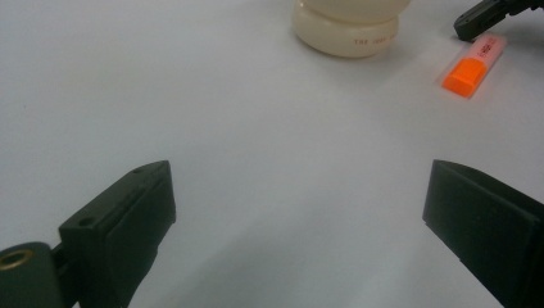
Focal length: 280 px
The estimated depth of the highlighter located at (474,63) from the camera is 24.3 centimeters.
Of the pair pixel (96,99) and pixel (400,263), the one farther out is pixel (96,99).
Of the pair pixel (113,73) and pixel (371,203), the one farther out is pixel (113,73).
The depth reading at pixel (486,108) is 22.7 centimeters.
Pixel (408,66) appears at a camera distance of 25.8 centimeters.
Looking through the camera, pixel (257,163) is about 17.3 centimeters away.
